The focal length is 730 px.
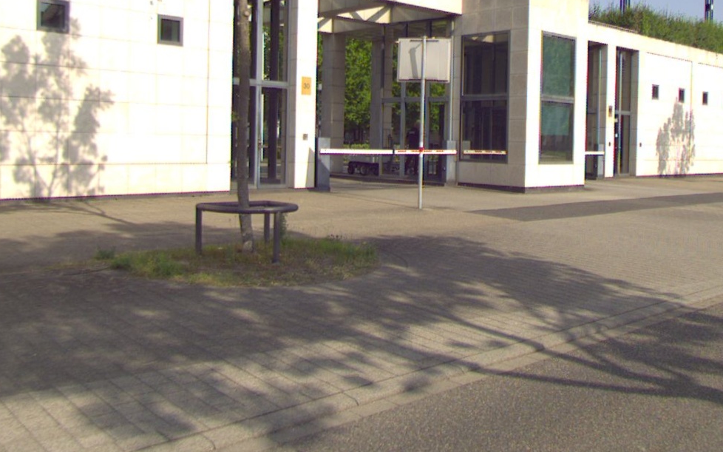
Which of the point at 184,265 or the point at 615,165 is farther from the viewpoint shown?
the point at 615,165

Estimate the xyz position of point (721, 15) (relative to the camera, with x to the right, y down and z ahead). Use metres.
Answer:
(17.07, -9.54, 33.80)

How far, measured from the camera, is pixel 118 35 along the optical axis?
1440 cm

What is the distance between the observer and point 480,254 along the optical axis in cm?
960

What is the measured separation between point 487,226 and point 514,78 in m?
8.58

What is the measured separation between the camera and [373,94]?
27.7 metres

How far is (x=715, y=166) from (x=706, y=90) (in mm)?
3480

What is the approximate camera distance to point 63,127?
13915 millimetres

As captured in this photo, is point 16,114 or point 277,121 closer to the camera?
point 16,114

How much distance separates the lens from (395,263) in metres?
8.89

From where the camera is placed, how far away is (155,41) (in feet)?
49.0

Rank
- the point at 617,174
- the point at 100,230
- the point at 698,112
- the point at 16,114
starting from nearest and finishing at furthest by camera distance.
the point at 100,230 → the point at 16,114 → the point at 617,174 → the point at 698,112

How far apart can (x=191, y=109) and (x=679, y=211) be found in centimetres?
1083

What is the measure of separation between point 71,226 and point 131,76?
15.7ft

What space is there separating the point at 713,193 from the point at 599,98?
6.81m

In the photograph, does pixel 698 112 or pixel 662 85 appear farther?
pixel 698 112

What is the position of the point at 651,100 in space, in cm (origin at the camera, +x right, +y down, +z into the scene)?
(1169, -486, 2906)

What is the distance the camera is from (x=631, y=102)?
28782 millimetres

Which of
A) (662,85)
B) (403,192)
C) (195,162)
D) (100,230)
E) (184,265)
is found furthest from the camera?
(662,85)

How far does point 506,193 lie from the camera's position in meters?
18.9

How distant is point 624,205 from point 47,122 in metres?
12.5

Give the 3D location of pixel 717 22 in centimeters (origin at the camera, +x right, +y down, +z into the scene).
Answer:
(1677, -919, 3359)

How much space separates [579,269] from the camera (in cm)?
897
